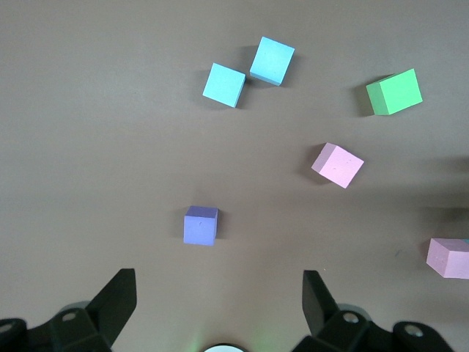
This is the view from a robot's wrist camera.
### A pointer held at the pink block near (335, 164) should indicate the light blue foam cube near (201, 218). Which way in the image does it aim horizontally, right or left?
left

### If a line-scan sensor read this frame column by column starting from the left edge, which would it capture first, the pink block near (335, 164) or the light blue foam cube near (201, 218)?
the light blue foam cube

### If the gripper ignored the item closer to the image's top edge, which of the light blue foam cube near (201, 218) or the pink block near (335, 164) would it pick?
the light blue foam cube

### After a quarter turn clockwise of the image, which of the green block near (394, 93) or the light blue foam cube near (201, 218) lies closer to the left edge?
the light blue foam cube

### If a waterline drawn on the image rose steadily from its bottom edge, which of the green block near (394, 93) or the pink block near (335, 164) would it reach first?
the pink block

